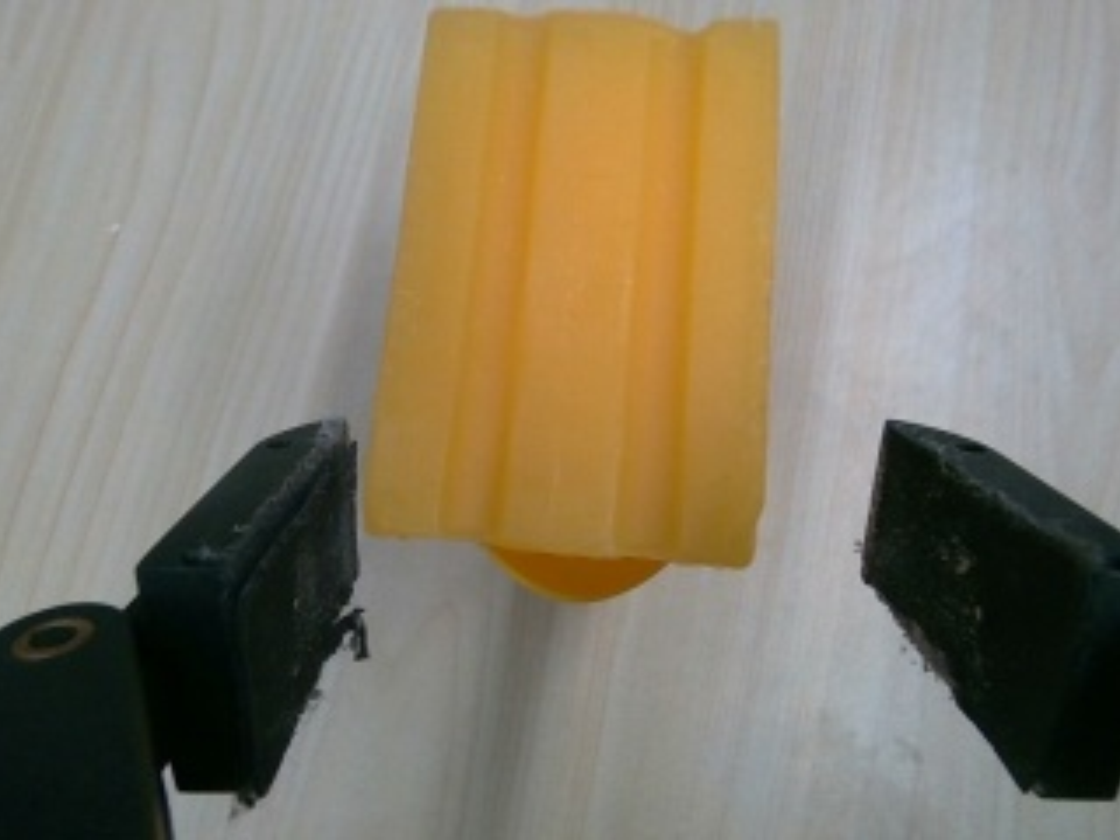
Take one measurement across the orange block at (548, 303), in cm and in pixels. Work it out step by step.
Actual span ≈ 6.7 cm
Opposite edges: (394, 294), (771, 318)
Span in the image = √((771 − 394)² + (318 − 294)²) = 378 px
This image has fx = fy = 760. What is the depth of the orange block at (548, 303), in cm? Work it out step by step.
Depth = focal length × actual span ÷ span in the image = 760 × 6.7 ÷ 378 = 13.5 cm
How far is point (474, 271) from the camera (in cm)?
13.7
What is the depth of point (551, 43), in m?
0.145
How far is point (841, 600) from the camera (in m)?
0.207
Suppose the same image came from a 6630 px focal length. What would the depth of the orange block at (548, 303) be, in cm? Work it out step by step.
Depth = focal length × actual span ÷ span in the image = 6630 × 6.7 ÷ 378 = 117.5 cm
